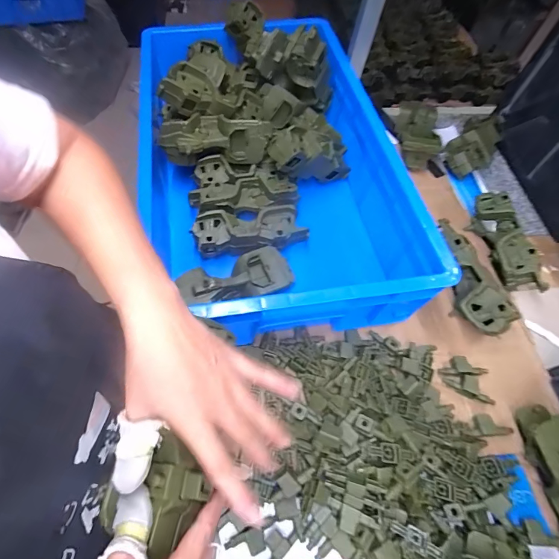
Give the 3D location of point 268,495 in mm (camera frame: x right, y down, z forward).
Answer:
(-16, 254, 451)

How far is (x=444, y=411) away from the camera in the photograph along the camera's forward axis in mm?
511

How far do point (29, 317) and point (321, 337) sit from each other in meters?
0.423

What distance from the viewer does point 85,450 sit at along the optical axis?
9.12 inches

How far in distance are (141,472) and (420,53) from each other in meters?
1.931

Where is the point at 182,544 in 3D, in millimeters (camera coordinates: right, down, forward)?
(-65, 170, 244)

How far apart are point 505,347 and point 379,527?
32.8cm

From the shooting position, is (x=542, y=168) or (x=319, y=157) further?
(x=542, y=168)

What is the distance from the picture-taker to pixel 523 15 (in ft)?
6.065

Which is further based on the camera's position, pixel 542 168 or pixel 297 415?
pixel 542 168

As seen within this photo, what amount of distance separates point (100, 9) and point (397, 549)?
2242 mm

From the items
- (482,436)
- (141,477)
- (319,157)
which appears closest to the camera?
(141,477)

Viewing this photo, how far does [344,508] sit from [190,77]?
0.645 meters

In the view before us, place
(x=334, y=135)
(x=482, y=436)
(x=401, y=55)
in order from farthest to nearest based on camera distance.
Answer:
(x=401, y=55) > (x=334, y=135) > (x=482, y=436)

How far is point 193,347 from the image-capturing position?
25.8 cm

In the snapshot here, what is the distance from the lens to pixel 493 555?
1.349 ft

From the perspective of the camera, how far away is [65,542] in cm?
23.2

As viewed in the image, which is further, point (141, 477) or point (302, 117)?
point (302, 117)

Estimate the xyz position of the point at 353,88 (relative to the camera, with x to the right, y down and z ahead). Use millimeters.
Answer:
(139, -367, 650)

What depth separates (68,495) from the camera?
22.3cm

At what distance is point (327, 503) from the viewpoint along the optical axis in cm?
45.0

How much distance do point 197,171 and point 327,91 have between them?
0.323 metres

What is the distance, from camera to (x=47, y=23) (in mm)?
1326
